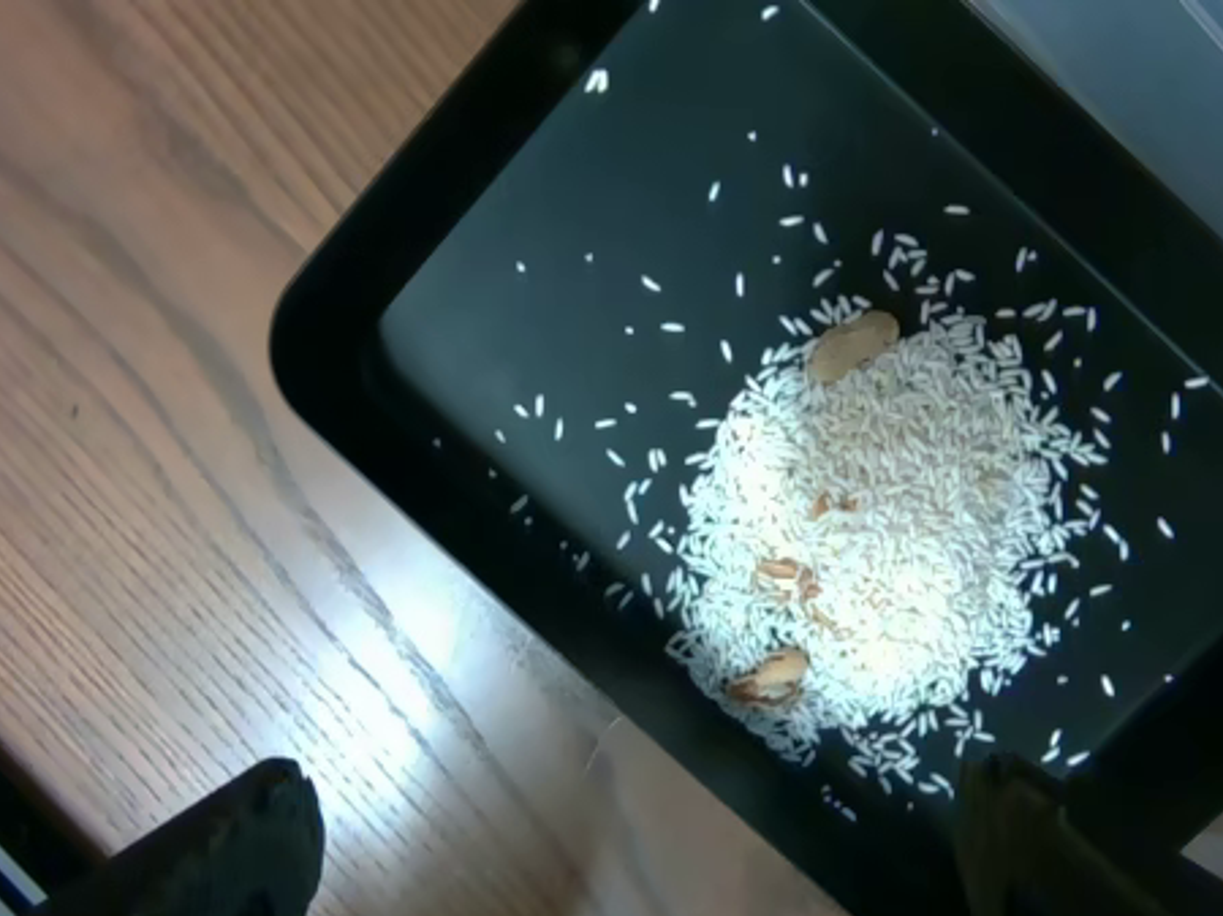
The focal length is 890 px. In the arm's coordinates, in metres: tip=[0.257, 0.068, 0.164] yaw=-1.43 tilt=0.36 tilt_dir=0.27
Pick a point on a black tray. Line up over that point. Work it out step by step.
Black tray: at (572, 248)
Going straight down, the gripper lands at: (655, 548)
Offset right in the picture ~ -0.025 m
Offset up in the picture ~ 0.088 m
Picture right, in the arm's axes = (cos(yaw), sin(yaw)) = (cos(-1.43), sin(-1.43)) = (0.140, -0.990)
Picture up, in the arm's axes = (-sin(yaw), cos(yaw)) = (0.990, 0.140)
Move = offset right * picture right + offset up * picture up = -0.025 * (0.140, -0.990) + 0.088 * (0.990, 0.140) = (0.084, 0.037) m
Target = tip + move = (0.257, 0.068) + (0.084, 0.037) = (0.341, 0.105) m
Distance to move = sqrt(0.084**2 + 0.037**2) = 0.092 m
Lined up to begin with (within 0.02 m)? 0.092 >= 0.02, so no
